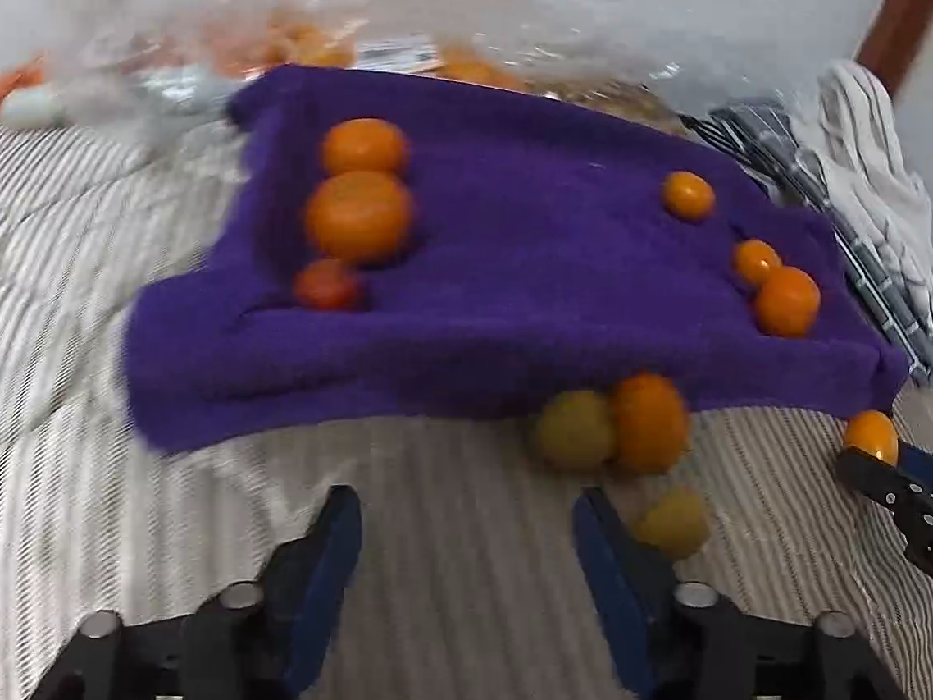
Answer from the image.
To grasp the small olive-green round fruit near 573,431, the gripper must open about 1.0 inches.
The striped bedcover lies at roughly 4.5 inches from the camera.
The picture puts the purple towel at a depth of 8.8 inches.
